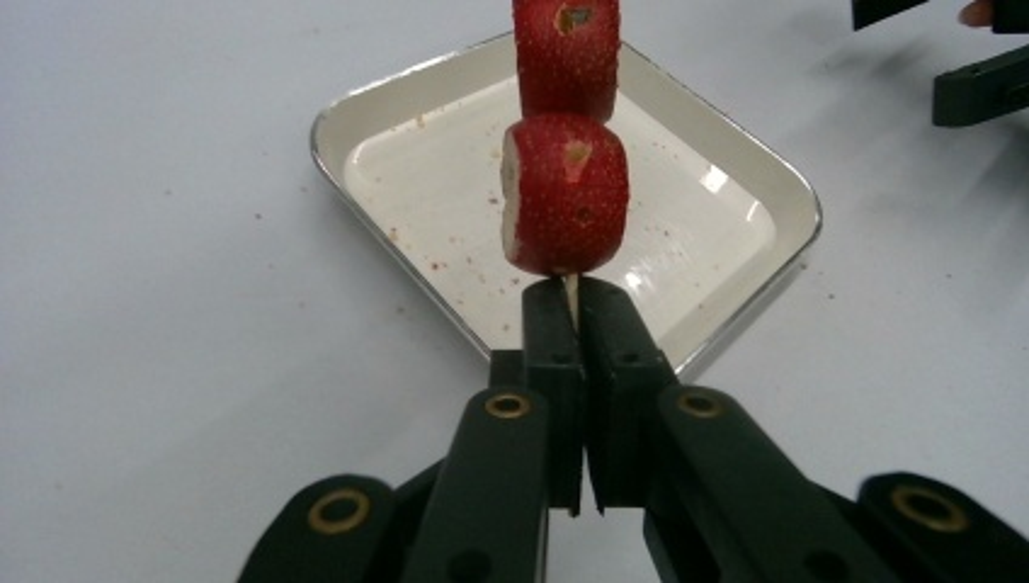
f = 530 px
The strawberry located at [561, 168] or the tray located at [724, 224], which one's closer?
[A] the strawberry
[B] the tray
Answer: [A] the strawberry
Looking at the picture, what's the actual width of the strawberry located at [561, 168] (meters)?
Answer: 0.021 m
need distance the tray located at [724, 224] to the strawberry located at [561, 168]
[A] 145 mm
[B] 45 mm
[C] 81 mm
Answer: [A] 145 mm
